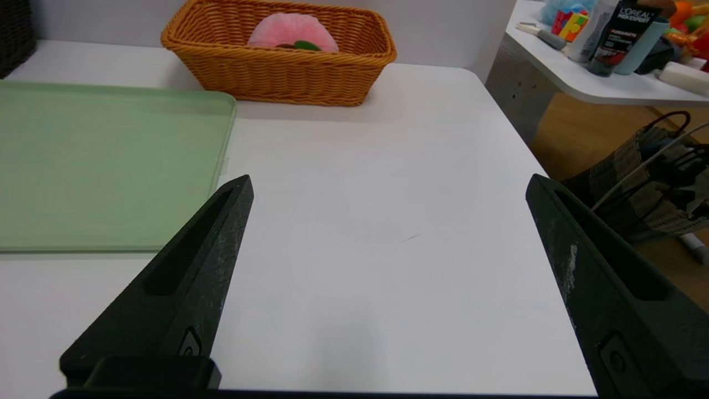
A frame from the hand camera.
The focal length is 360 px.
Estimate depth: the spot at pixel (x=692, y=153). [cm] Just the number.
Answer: 110.9
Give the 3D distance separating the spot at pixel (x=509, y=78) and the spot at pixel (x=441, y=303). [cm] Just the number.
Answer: 84.1
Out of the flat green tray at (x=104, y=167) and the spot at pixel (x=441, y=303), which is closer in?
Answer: spot at pixel (x=441, y=303)
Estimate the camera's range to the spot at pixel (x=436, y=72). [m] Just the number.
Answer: 0.639
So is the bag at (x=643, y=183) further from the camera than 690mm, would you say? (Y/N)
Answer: Y
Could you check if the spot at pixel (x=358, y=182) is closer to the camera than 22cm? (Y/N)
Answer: N
